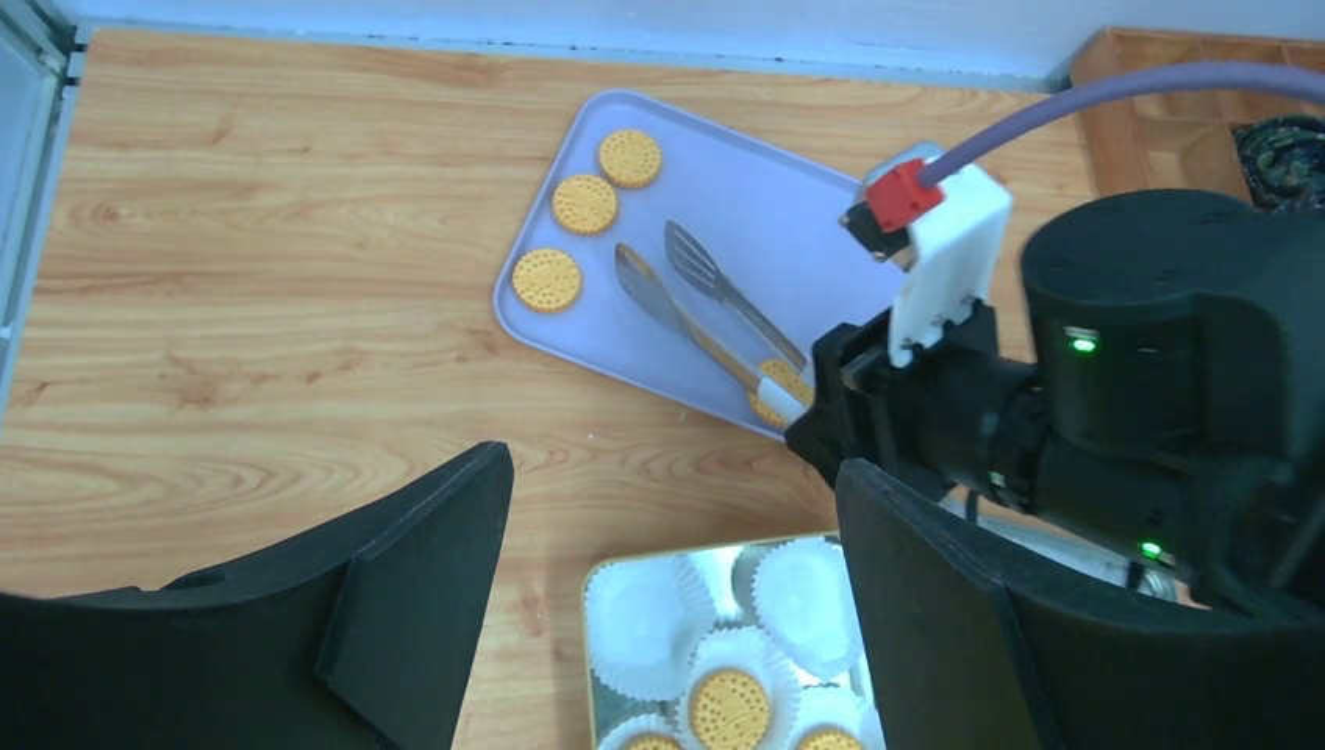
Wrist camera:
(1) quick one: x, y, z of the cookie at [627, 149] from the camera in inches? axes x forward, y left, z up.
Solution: 20.2, 1.4, 7.0
